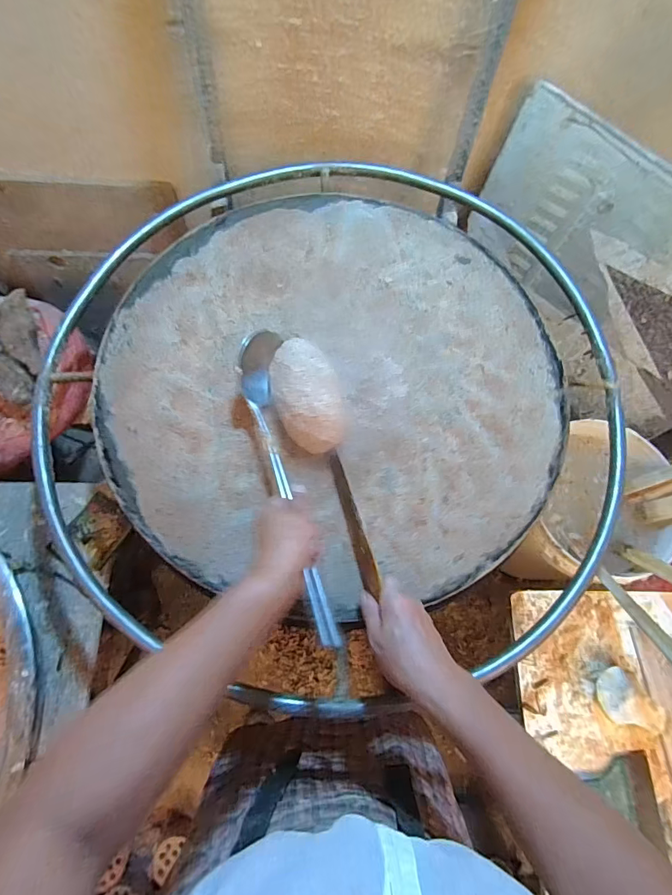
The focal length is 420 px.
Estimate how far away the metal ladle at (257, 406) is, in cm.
49.6
